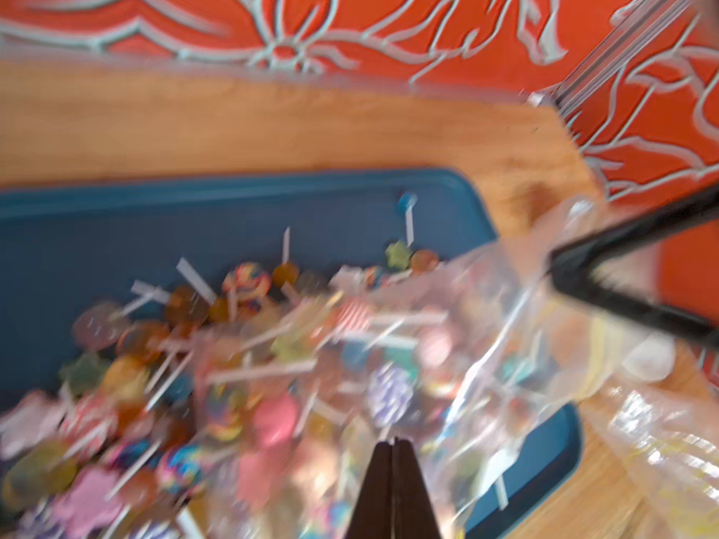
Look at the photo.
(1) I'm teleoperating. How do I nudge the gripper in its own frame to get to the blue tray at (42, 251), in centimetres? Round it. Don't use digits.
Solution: Left by nineteen centimetres; up by zero centimetres; forward by eleven centimetres.
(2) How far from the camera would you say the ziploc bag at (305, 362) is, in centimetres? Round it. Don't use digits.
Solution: Eighteen centimetres.
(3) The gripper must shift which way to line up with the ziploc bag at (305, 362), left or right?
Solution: Left.
